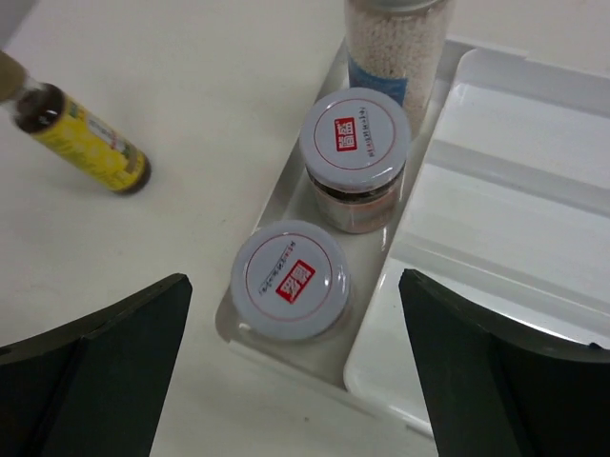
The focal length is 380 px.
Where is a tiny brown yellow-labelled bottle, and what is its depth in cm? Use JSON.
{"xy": [43, 111], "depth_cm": 23.3}
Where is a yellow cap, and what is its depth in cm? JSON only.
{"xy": [10, 81], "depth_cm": 20.9}
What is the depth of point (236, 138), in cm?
33.2
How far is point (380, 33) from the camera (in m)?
0.19
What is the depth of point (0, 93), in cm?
20.9
